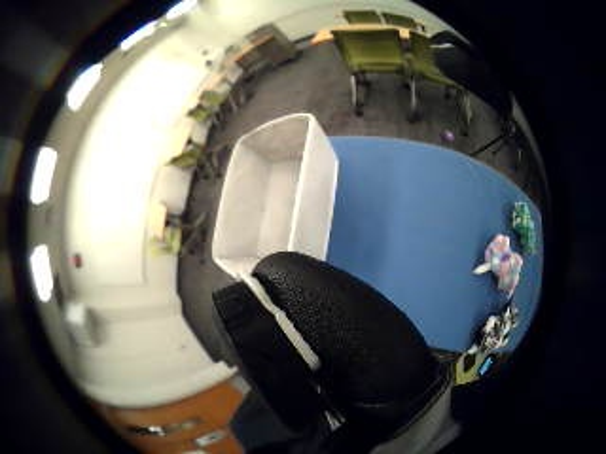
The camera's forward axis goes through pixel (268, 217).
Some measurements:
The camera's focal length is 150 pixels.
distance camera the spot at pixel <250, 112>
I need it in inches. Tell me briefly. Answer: Maybe 79.2 inches.
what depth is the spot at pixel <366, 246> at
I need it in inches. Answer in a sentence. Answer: That's 11.3 inches.
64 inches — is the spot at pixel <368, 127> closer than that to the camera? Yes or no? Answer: yes
